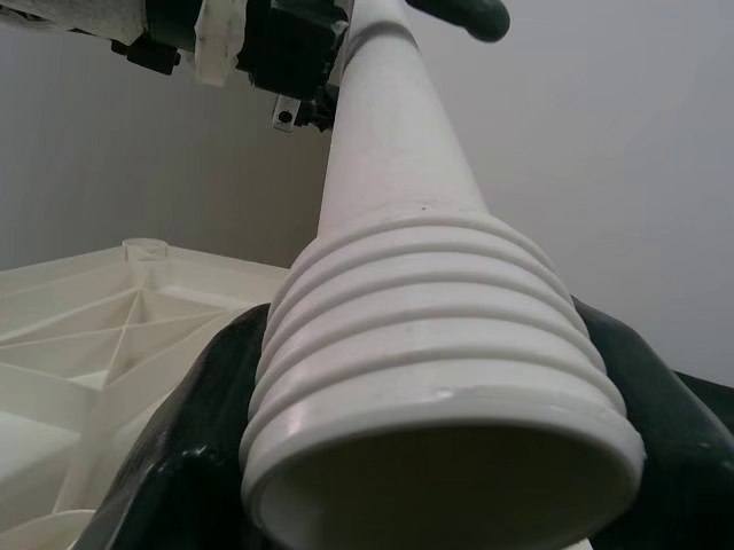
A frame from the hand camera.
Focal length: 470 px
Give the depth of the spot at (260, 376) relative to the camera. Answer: approx. 0.064 meters
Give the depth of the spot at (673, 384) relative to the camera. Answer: approx. 0.063 meters
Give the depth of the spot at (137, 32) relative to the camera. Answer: approx. 0.181 meters
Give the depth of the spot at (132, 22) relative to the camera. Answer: approx. 0.177 meters
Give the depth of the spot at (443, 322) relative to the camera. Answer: approx. 0.054 meters
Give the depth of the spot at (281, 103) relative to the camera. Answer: approx. 0.216 meters
